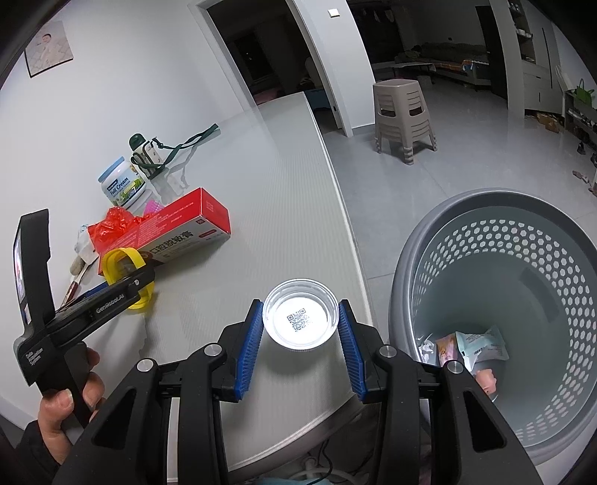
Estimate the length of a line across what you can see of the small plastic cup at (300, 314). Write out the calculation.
Actual size: about 3.9 cm
Opposite edges: (300, 279), (300, 350)
Size in the image = 350 - 279 = 71 px
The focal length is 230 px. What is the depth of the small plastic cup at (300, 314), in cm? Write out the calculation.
Distance from the camera = focal length * actual size / size in the image = 230 * 3.9 / 71 = 12.6 cm
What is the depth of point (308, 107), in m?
0.53
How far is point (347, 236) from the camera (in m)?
0.18
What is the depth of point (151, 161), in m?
0.69
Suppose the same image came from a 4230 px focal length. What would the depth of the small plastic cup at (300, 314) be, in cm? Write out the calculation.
Distance from the camera = focal length * actual size / size in the image = 4230 * 3.9 / 71 = 232.4 cm
